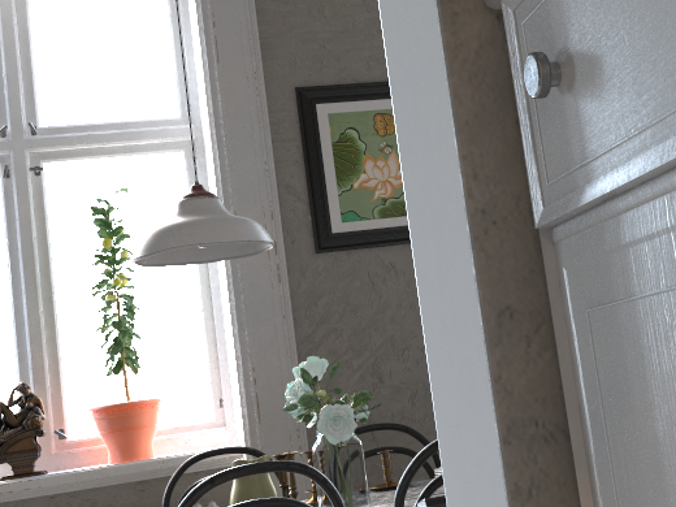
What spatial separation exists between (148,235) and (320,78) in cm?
140

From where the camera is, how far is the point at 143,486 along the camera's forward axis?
420cm

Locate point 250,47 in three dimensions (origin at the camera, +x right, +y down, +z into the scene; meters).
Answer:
(-0.31, -0.75, 4.22)

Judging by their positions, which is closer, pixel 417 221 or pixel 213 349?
pixel 417 221

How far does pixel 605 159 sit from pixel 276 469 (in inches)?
76.3

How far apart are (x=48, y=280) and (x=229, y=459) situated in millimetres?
954

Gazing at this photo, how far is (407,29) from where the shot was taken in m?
0.87

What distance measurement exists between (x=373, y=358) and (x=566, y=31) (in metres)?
3.54

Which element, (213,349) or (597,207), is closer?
(597,207)

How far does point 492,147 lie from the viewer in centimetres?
77

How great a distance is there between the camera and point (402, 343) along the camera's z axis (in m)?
4.19

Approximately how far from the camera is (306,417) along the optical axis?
121 inches

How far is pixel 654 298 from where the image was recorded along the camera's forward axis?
1.95 ft

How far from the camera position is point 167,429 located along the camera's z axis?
14.5 feet

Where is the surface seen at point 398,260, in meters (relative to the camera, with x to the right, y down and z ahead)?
(0.22, 0.03, 4.23)

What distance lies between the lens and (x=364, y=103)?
428 cm

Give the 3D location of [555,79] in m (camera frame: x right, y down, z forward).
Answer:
(0.13, -0.10, 0.67)

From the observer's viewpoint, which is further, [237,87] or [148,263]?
[237,87]

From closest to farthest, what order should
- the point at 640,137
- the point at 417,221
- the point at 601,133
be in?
the point at 640,137 < the point at 601,133 < the point at 417,221

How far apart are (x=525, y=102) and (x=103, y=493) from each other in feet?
12.1

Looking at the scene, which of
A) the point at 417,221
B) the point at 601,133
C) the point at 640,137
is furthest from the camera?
the point at 417,221

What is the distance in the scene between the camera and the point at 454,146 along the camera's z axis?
30.6 inches

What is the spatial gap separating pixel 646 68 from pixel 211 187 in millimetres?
3896
